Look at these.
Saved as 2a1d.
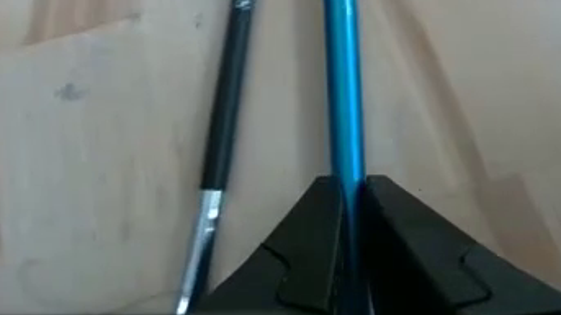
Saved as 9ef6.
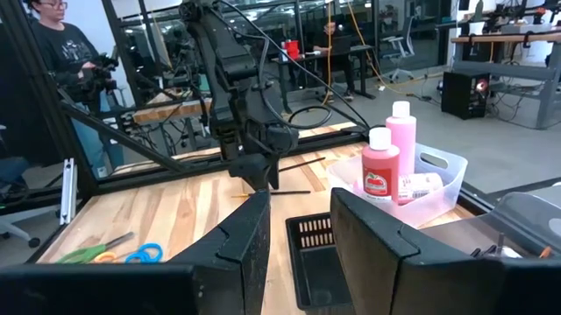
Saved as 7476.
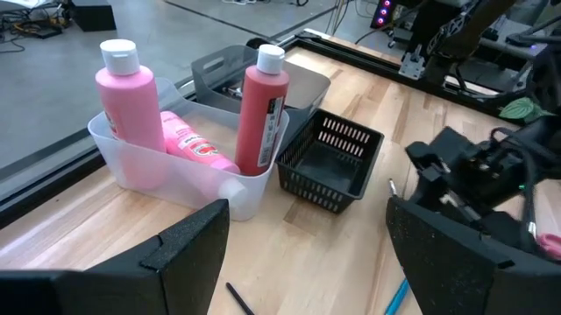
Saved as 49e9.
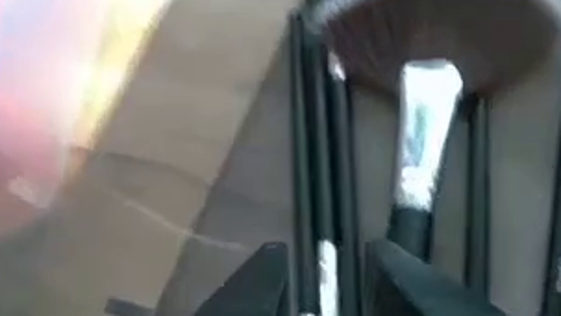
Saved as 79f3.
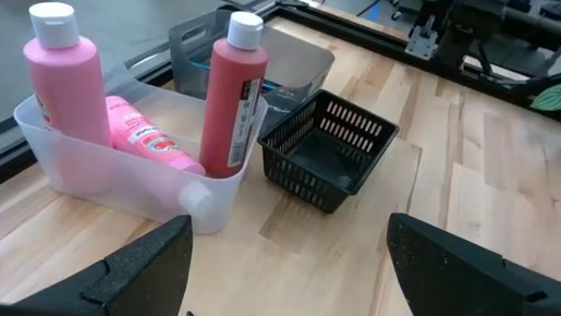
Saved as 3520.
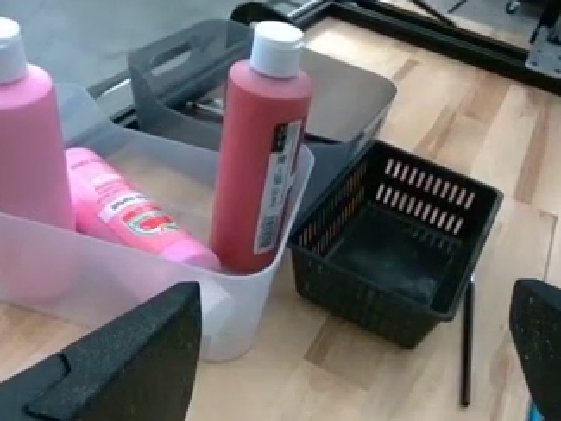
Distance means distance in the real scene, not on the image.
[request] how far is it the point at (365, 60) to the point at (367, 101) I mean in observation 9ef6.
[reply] 63.8 cm.
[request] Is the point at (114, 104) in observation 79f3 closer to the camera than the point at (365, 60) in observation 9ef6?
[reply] Yes.
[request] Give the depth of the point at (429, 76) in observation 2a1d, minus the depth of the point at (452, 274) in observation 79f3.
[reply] 4.5 cm.
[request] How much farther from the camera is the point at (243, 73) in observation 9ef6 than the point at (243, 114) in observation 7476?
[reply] 18.4 cm.
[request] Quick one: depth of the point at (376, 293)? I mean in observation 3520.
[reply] 33.1 cm.
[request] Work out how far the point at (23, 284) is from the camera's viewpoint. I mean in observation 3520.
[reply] 32.8 cm.
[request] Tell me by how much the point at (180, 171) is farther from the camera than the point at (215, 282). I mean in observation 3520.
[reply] 14.5 cm.
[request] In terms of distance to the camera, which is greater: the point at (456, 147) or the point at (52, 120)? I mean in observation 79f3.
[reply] The point at (456, 147).
